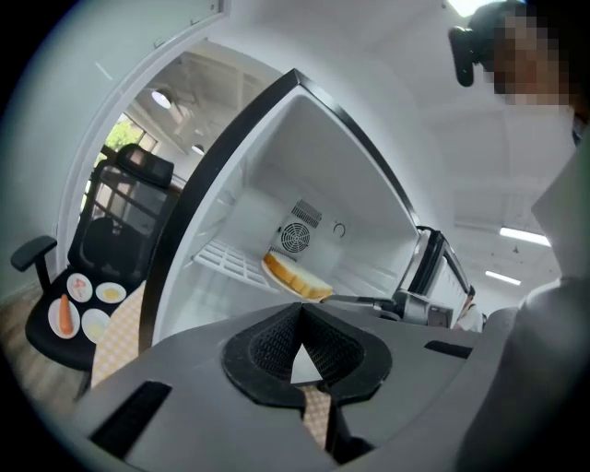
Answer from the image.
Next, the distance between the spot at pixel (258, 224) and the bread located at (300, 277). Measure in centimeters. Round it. 18 cm or so.
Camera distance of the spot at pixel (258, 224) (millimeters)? Roughly 330 mm from the viewpoint.
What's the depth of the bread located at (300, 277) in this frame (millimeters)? About 213 mm from the camera.
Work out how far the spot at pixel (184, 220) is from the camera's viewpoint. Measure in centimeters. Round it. The depth is 10 cm.
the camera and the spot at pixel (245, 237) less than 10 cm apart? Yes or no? No
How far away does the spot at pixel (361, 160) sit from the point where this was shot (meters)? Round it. About 0.18 m from the camera.
